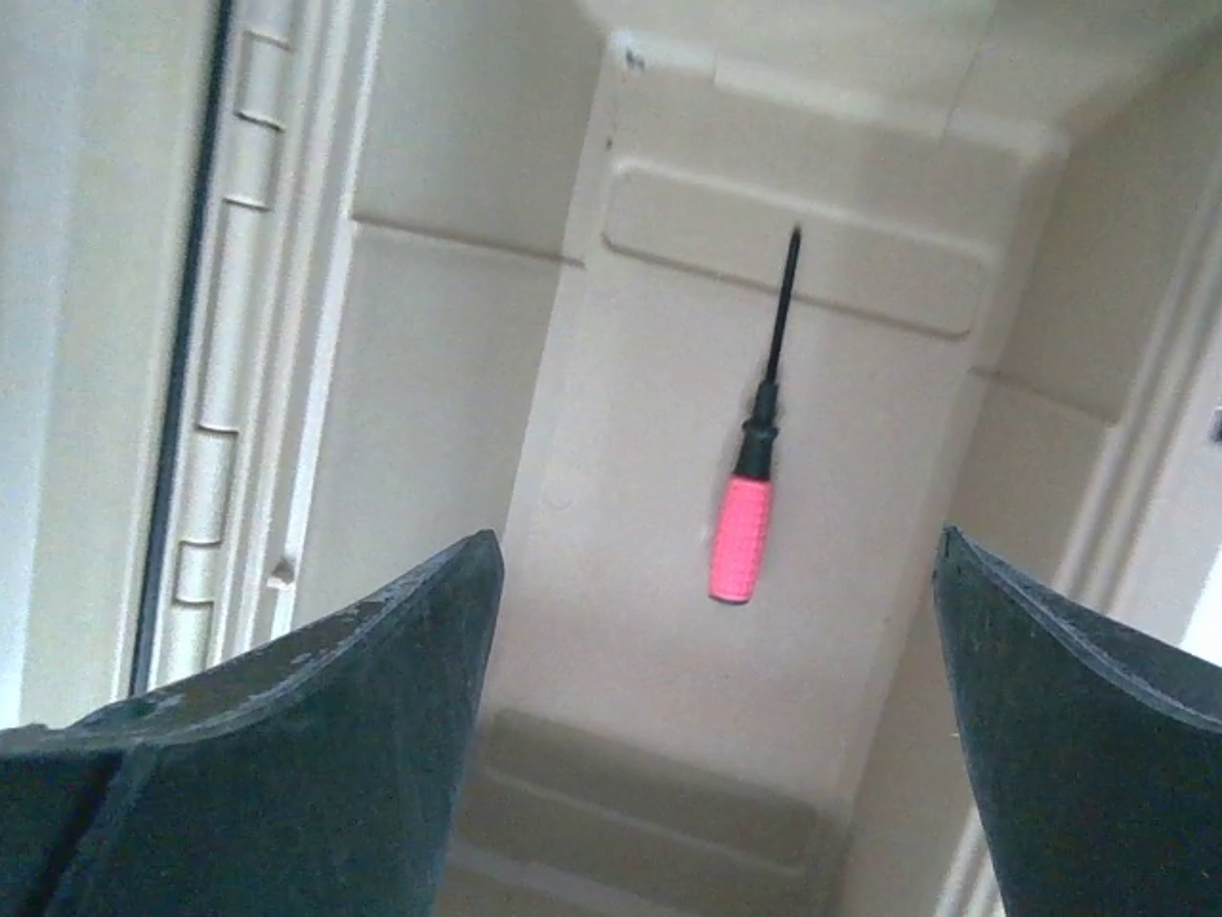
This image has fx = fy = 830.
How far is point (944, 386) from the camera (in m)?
0.35
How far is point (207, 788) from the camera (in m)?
0.06
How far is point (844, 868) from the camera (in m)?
0.39
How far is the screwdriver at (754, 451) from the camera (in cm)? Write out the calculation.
True span ≈ 16.6 cm
Opposite edges: (728, 602), (793, 231)
Apparent span = √((793 - 728)² + (602 - 231)²) = 377 px
Distance = focal length · true span / apparent span = 830 · 16.6 / 377 = 36.5 cm
